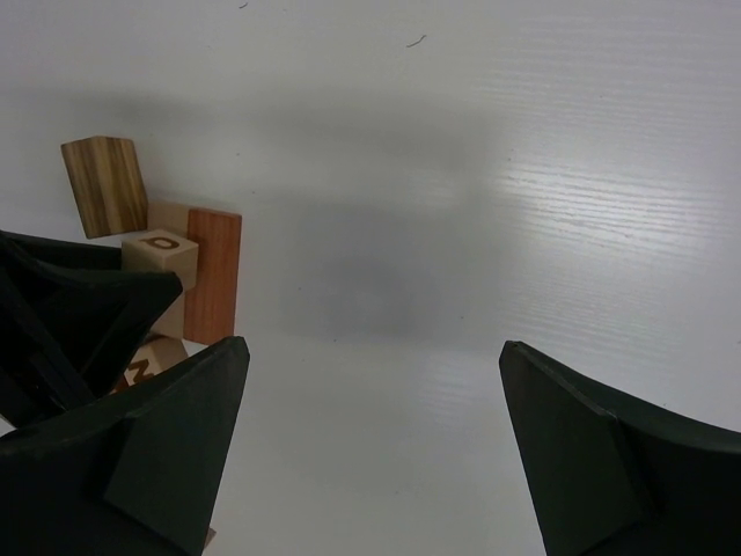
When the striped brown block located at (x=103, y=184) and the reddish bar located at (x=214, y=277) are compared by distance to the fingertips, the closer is the reddish bar.
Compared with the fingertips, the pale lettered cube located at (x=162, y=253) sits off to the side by 11.5 centimeters left.
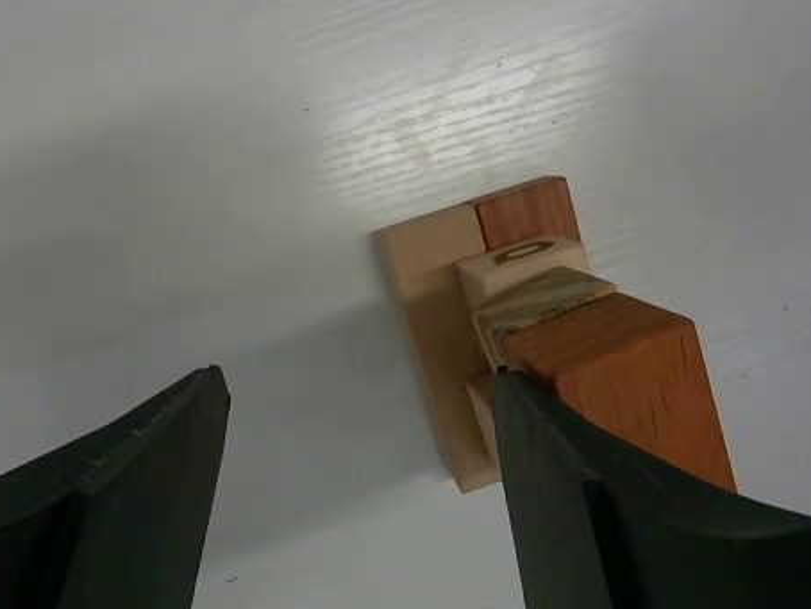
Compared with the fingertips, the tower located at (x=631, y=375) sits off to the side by 5.2 centimeters right.
